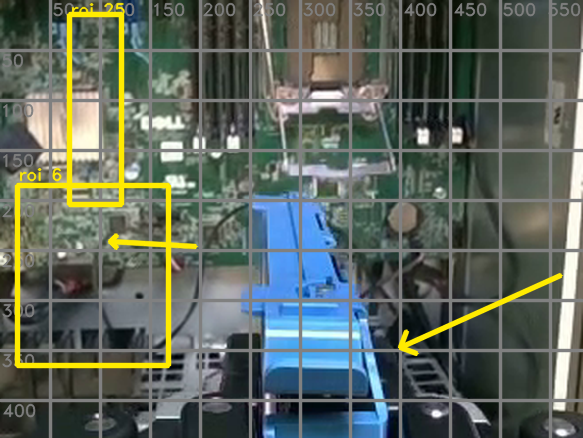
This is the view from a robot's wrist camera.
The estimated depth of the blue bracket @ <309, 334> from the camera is 12.4cm.
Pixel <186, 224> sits 44.6cm from the camera.
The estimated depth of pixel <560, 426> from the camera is 10.8cm.
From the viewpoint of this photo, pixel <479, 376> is 45.1cm away.
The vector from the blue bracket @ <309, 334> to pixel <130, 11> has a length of 32.4cm.
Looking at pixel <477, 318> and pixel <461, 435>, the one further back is pixel <477, 318>.
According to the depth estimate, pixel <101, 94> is 41.6cm from the camera.
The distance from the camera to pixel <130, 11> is 39.8cm.
